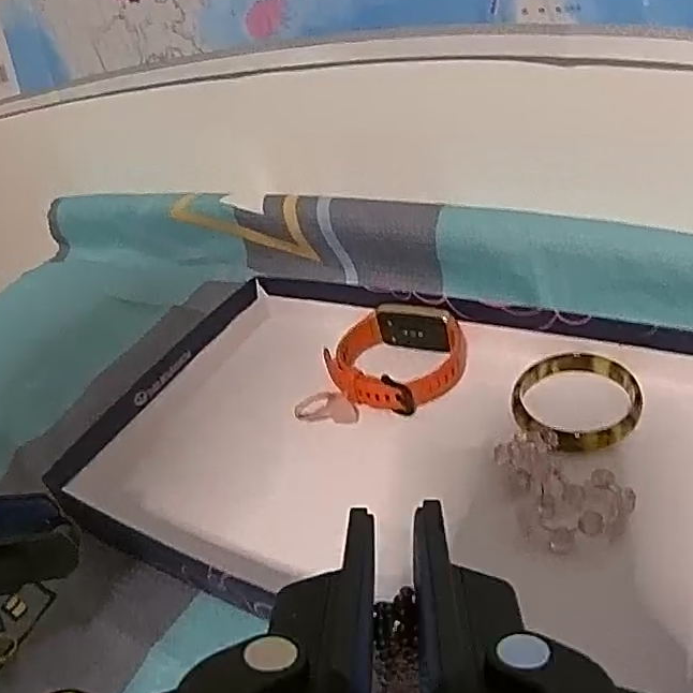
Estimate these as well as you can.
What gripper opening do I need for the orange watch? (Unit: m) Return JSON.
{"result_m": 0.070}
